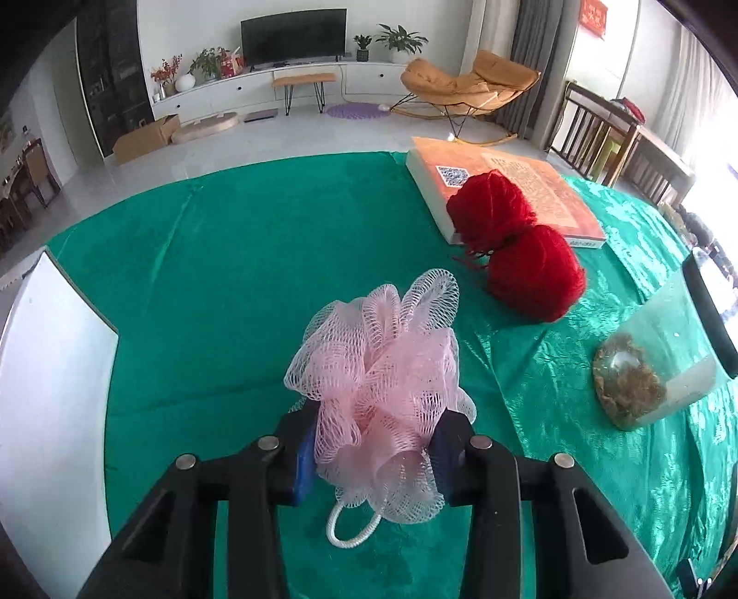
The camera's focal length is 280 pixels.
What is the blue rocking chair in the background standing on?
The rocking chair is tan rather than blue, and it is standing on the light-coloured floor.
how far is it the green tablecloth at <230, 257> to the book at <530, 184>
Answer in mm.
297 mm
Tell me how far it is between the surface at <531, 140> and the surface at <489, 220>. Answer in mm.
2474 mm
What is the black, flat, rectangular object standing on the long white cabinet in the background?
It is a television.
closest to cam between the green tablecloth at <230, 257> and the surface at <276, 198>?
the green tablecloth at <230, 257>
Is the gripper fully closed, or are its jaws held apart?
The gripper's jaws are held apart, with an object between them.
